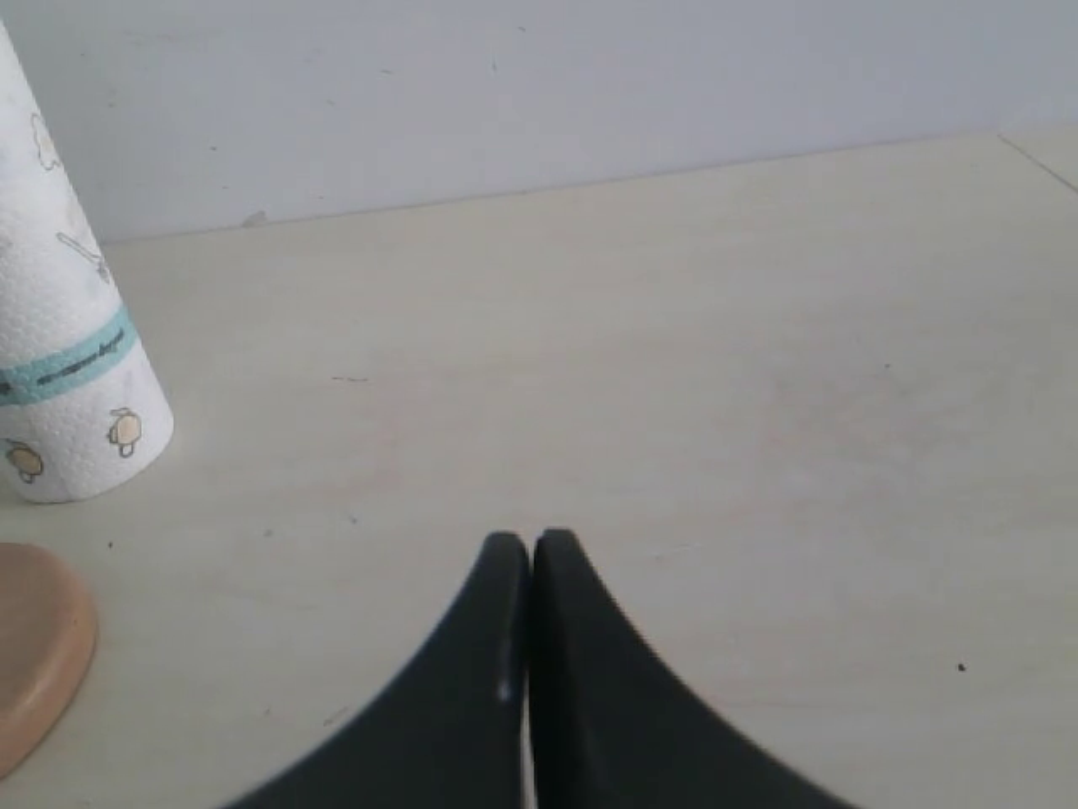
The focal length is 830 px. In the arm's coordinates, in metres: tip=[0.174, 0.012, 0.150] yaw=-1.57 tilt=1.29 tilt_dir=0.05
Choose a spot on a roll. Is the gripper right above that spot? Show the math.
Roll: at (59, 354)
Spot straight below the gripper: below the image
Offset right in the image ≈ -0.233 m
Offset up in the image ≈ 0.234 m
Image right, in the arm's axes = (cos(yaw), sin(yaw)) = (cos(-1.57), sin(-1.57)) = (0.001, -1.000)
Image up, in the arm's axes = (-sin(yaw), cos(yaw)) = (1.000, 0.001)
Move = offset right × image right + offset up × image up = -0.233 × (0.001, -1.000) + 0.234 × (1.000, 0.001) = (0.234, 0.233) m
Goal = tip + move = (0.174, 0.012) + (0.234, 0.233) = (0.408, 0.245) m
Distance to move = √(0.234² + 0.233²) = 0.330 m
Lined up (within 0.02 m)? 0.330 ≥ 0.02, so no
